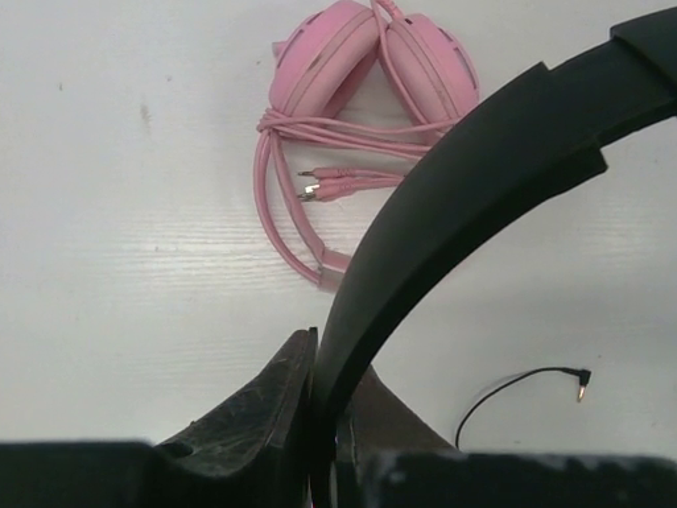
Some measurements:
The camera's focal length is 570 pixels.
Work out how far the spot at (288, 414) is from the camera's viewpoint.
A) 5 cm
B) 9 cm

B) 9 cm

From the camera's point of view, is the spot at (87, 436) or the spot at (478, 190) farther away?
A) the spot at (478, 190)
B) the spot at (87, 436)

B) the spot at (87, 436)

What is the direct line distance between the spot at (87, 436) and the spot at (478, 190)?
A) 12 cm
B) 48 cm
C) 6 cm
D) 24 cm

B) 48 cm

what is distance of the spot at (349, 161) to the camera
A) 34 cm
B) 48 cm

B) 48 cm

Estimate the distance between the camera and the spot at (214, 111).
A) 28 cm
B) 48 cm

B) 48 cm

Checking: how far is the spot at (214, 111) from the spot at (288, 414)?
A) 23 cm
B) 43 cm

B) 43 cm

